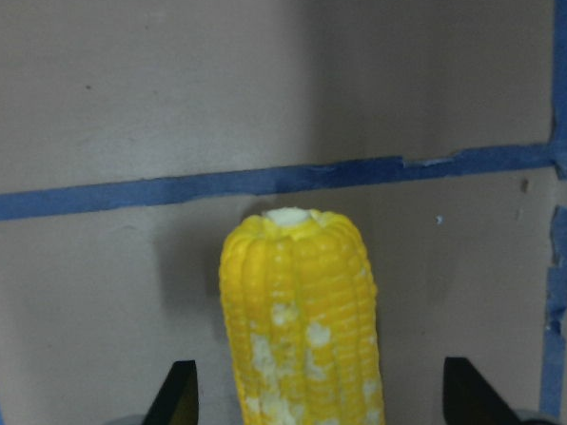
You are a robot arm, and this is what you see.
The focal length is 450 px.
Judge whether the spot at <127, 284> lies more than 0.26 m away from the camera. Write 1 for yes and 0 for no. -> 0
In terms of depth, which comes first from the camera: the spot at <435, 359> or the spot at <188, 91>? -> The nearer to the camera, of the spot at <435, 359> and the spot at <188, 91>, is the spot at <188, 91>.
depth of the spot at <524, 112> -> The spot at <524, 112> sits 0.166 m from the camera.
